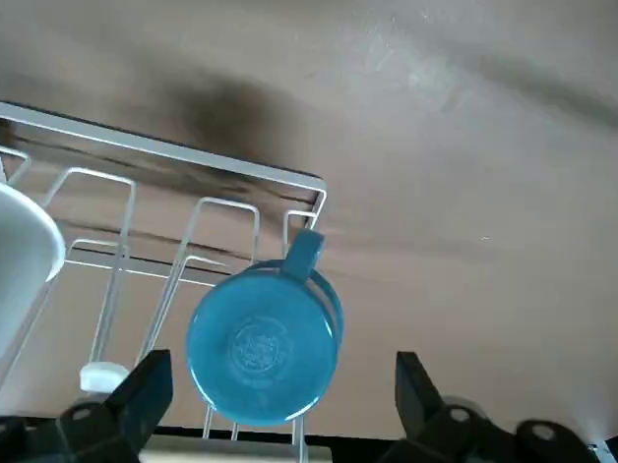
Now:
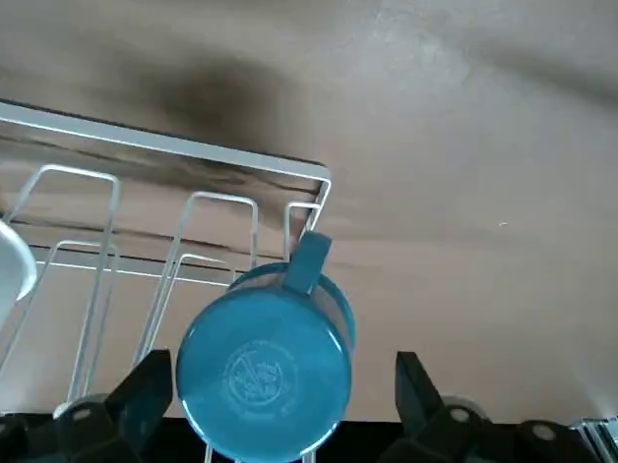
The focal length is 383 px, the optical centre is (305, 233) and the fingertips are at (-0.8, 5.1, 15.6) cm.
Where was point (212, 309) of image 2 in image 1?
[219, 286]
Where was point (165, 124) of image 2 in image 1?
[177, 135]
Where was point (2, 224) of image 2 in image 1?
[37, 207]
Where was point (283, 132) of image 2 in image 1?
[285, 146]
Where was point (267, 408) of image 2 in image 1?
[263, 375]
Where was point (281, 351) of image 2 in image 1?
[278, 325]
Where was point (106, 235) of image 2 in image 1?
[120, 236]
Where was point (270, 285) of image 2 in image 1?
[271, 270]
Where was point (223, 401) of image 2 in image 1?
[226, 367]
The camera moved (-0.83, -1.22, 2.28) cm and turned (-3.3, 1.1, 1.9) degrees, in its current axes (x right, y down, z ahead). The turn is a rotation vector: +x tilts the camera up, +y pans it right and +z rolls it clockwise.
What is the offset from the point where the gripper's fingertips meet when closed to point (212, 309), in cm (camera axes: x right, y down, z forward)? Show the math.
In image 1: (219, 286)
Lens distortion: small
With the camera's turn undone = (219, 286) rotated by (3.3, -1.1, -1.9) degrees = (213, 267)
Disparity in y = 267 - 309 = -42 px
Pixels from centre = 267 - 233 = 34 px
Depth = (focal length * move down - pixels from centre * move ahead) / disparity = (383 * (-1.22) - 34 * 2.28) / (-42) = (-467.26 - 77.52) / (-42) = -544.78 / (-42) = 13.0 cm
Right of the camera = (x - centre x) * depth / focal length = (212 - 305) * 13.0 / 383 = -3.2 cm
Down from the camera = (y - centre y) * depth / focal length = (309 - 233) * 13.0 / 383 = 2.6 cm
Offset = (right, down, depth) - fingertips = (-3.2, 2.6, 13.0) - (-0.8, 5.1, 15.6) = (-2.4, -2.5, -2.6) cm
Would closing now pinch that exact spot? no
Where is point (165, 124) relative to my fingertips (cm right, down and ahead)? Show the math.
In image 1: (177, 135)
Lens distortion: small
With the camera's turn undone = (177, 135) rotated by (3.3, -1.1, -1.9) degrees = (163, 115)
Disparity in y = 115 - 124 = -9 px, too small to triangulate
Depth by eye: about 22.7 cm
Right of the camera = (x - centre x) * depth / focal length = (165 - 305) * 22.7 / 383 = -8.3 cm
Down from the camera = (y - centre y) * depth / focal length = (124 - 233) * 22.7 / 383 = -6.5 cm
Offset = (right, down, depth) - fingertips = (-8.3, -6.5, 22.7) - (-0.8, 5.1, 15.6) = (-7.5, -11.6, 7.1) cm
Would closing now pinch that exact spot? no
